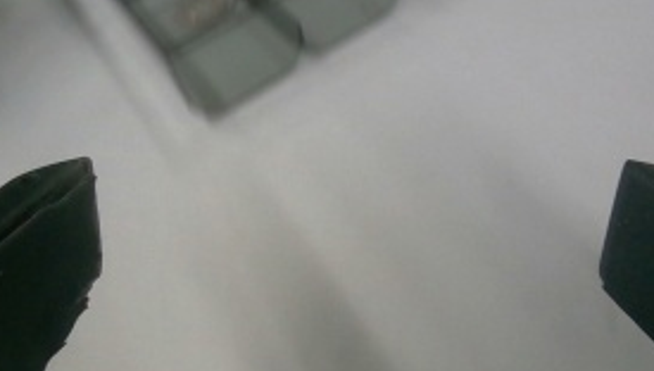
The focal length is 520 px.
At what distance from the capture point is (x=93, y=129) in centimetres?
24.5

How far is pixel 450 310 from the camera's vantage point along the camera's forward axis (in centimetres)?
18.0

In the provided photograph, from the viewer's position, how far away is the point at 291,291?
0.189m

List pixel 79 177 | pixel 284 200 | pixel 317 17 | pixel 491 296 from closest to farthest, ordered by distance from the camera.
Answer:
pixel 79 177 → pixel 491 296 → pixel 284 200 → pixel 317 17

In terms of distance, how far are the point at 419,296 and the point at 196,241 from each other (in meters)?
0.088

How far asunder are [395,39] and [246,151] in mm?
94

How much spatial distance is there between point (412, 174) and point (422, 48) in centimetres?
7.3

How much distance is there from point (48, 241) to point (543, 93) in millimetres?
208

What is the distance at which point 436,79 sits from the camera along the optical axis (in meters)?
0.236

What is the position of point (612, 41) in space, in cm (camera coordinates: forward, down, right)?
(23.6, -6.5, 12.9)

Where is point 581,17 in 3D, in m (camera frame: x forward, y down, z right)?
(0.247, -0.080, 0.121)

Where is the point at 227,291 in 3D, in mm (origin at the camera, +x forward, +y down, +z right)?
(192, 39, -37)

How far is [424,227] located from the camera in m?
0.197

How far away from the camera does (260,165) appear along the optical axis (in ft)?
0.728

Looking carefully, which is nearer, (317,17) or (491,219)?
(491,219)

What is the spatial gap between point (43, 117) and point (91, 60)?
0.139ft

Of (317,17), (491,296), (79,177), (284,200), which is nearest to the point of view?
(79,177)

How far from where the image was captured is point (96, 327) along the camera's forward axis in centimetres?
19.0

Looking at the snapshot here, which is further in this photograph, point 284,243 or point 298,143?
point 298,143

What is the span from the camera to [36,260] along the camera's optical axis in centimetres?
6.8

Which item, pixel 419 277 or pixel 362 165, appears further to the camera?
pixel 362 165

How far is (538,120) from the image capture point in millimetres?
218

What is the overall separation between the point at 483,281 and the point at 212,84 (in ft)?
0.449
